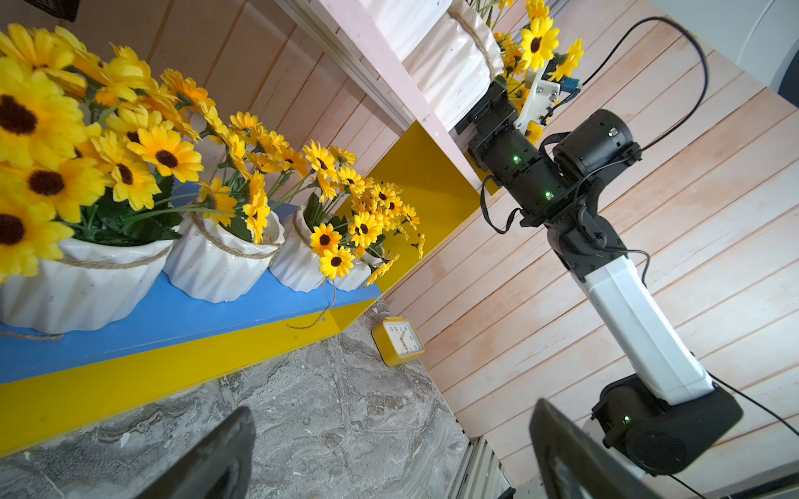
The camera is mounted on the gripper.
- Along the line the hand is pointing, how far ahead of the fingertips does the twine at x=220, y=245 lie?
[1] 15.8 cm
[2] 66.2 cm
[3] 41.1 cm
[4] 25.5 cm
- 1
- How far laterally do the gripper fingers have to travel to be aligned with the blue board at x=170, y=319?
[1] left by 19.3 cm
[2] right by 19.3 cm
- 1
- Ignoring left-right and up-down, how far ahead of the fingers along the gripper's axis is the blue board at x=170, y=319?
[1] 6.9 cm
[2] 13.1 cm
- 2
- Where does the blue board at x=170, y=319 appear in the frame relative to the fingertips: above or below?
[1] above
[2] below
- 1
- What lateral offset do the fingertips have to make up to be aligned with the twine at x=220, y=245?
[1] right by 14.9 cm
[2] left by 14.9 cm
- 2
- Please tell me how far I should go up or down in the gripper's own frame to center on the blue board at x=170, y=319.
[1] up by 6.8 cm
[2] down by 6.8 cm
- 2
